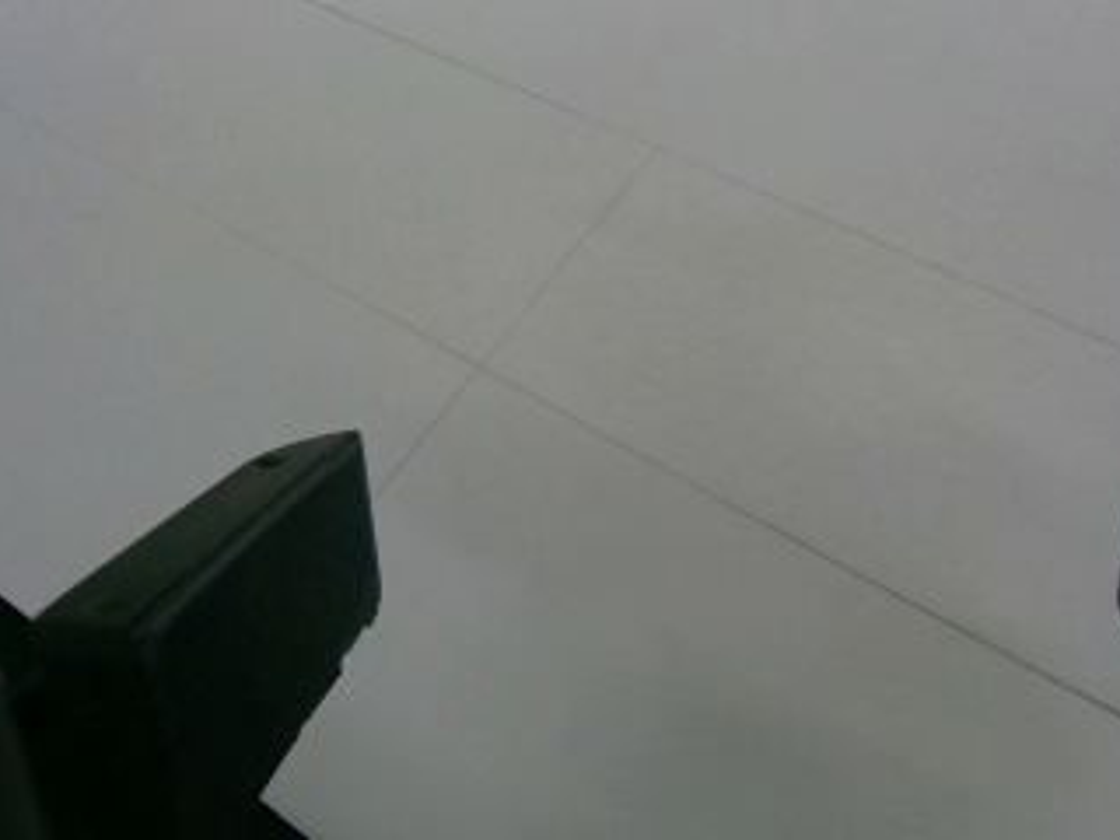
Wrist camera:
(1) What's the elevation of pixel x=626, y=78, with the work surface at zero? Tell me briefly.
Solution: Measured up from the work surface, pixel x=626, y=78 is at 0 mm.
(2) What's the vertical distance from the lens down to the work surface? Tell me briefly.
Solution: The lens's height over the work surface is 181 mm.
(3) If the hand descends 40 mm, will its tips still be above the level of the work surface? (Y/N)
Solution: Y
